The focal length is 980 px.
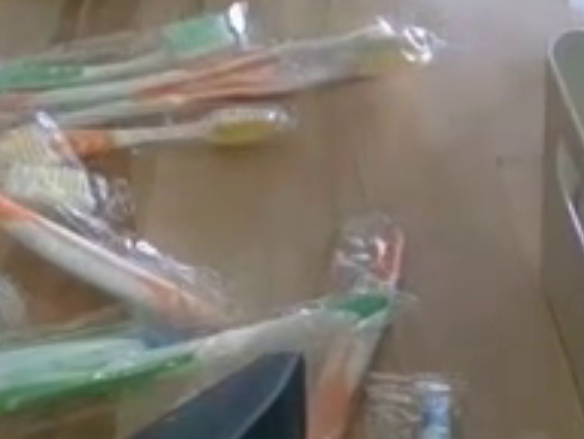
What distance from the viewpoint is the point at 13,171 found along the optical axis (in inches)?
14.15

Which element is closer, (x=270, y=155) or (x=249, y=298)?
(x=249, y=298)

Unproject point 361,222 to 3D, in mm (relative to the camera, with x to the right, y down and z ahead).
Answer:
(26, 1, 356)

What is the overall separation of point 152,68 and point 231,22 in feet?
0.135

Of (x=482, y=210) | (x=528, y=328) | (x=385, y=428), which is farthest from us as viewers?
(x=482, y=210)

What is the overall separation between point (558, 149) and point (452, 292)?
0.208ft

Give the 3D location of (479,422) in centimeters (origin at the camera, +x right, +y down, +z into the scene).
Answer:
(5.5, 5.8, 27.9)

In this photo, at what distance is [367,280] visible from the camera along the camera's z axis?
0.330 metres

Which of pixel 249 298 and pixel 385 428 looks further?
pixel 249 298

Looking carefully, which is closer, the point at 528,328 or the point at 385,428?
the point at 385,428

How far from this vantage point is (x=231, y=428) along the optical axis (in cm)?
8.4

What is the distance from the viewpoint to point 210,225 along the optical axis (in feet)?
1.168

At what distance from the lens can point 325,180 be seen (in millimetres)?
378

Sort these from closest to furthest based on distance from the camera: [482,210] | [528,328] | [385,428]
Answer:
[385,428]
[528,328]
[482,210]

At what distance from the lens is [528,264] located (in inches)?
13.22

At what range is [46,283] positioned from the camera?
0.331m

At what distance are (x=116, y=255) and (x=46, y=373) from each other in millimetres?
57

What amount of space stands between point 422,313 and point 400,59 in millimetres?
164

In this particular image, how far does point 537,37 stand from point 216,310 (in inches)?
9.72

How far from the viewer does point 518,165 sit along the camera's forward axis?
387 mm

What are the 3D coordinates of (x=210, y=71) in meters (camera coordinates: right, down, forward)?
(-0.032, -0.062, 0.424)

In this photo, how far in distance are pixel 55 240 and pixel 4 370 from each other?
0.182 feet

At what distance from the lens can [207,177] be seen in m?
0.380
